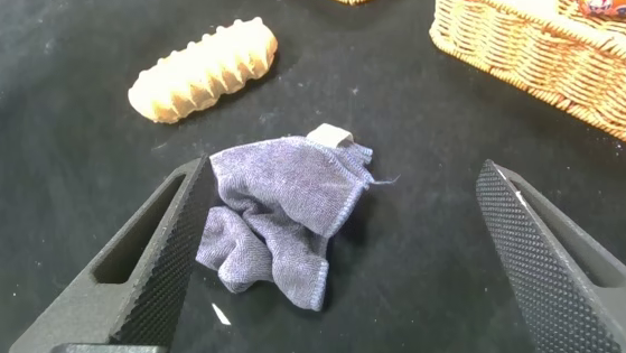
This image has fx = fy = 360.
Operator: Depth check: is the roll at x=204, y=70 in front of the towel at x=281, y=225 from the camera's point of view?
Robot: no
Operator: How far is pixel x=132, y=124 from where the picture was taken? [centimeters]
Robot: It's about 36.9 cm away.
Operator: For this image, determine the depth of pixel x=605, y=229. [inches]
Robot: I'd estimate 8.5 in.
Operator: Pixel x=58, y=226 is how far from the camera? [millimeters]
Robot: I'd estimate 336 mm.
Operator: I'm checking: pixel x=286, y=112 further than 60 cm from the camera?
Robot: no
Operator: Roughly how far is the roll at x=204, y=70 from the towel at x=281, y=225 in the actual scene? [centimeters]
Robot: Roughly 17.2 cm.
